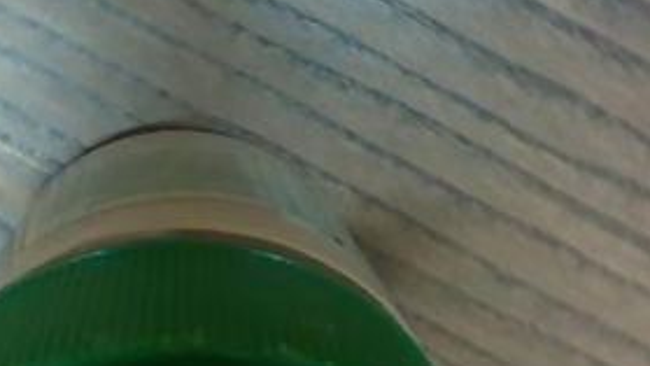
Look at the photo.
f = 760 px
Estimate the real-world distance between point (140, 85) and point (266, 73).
0.9 inches

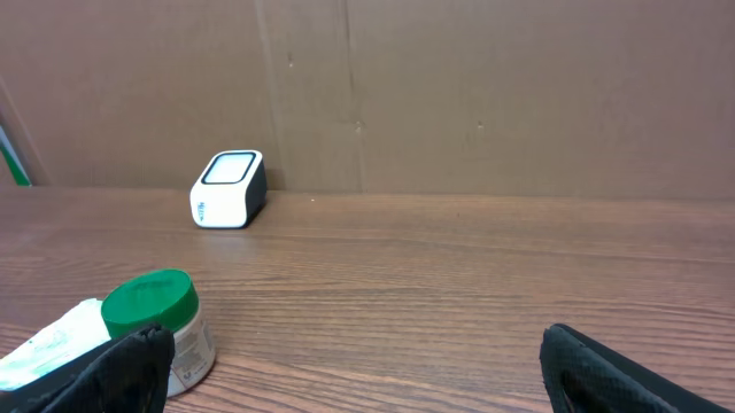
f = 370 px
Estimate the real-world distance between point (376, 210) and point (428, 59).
9.4 inches

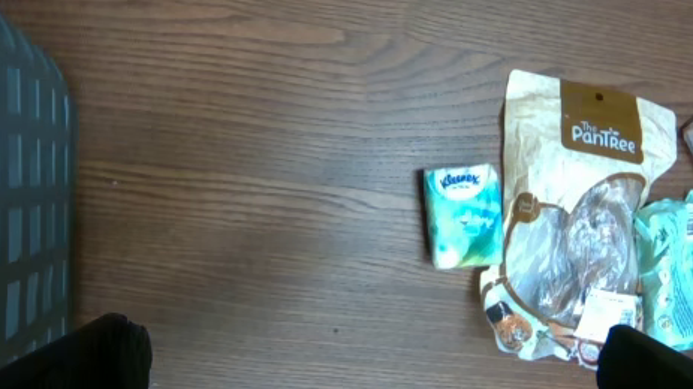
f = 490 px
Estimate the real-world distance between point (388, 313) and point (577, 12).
11.7 inches

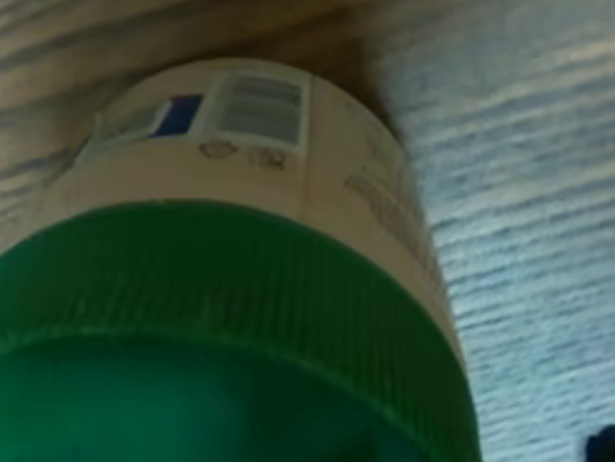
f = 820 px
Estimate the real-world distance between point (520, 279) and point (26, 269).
4.3 inches

